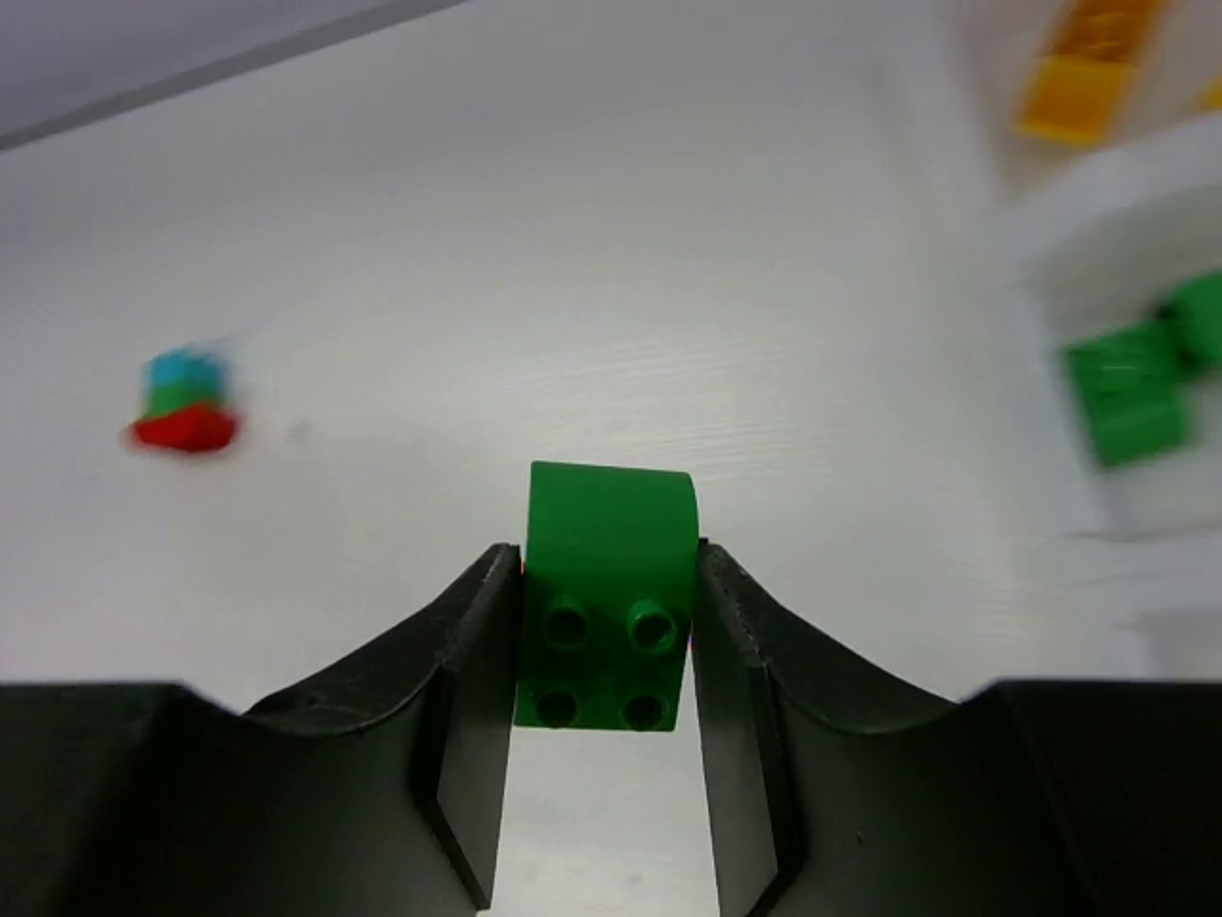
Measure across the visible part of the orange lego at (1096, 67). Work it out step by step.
Real size ~ 3.5 cm
Edge pixels: (1051, 47), (1131, 83)
Apparent size = sqrt((1131 - 1051)**2 + (83 - 47)**2) = 88 px
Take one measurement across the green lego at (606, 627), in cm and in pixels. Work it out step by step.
Real size ~ 5.0 cm
Edge pixels: (600, 728), (617, 469)
Apparent size = sqrt((617 - 600)**2 + (728 - 469)**2) = 260 px
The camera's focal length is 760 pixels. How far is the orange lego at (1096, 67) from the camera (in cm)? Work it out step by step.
Distance from the camera = focal length * real size / apparent size = 760 * 3.5 / 88 = 30.2 cm
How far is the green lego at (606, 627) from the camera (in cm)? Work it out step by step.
Distance from the camera = focal length * real size / apparent size = 760 * 5.0 / 260 = 14.6 cm
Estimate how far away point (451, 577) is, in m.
0.400
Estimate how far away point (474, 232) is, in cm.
42.9
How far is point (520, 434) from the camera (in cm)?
39.6
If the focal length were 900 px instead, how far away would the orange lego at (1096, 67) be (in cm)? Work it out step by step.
Distance from the camera = focal length * real size / apparent size = 900 * 3.5 / 88 = 35.8 cm
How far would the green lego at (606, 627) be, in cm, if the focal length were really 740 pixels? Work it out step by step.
Distance from the camera = focal length * real size / apparent size = 740 * 5.0 / 260 = 14.2 cm
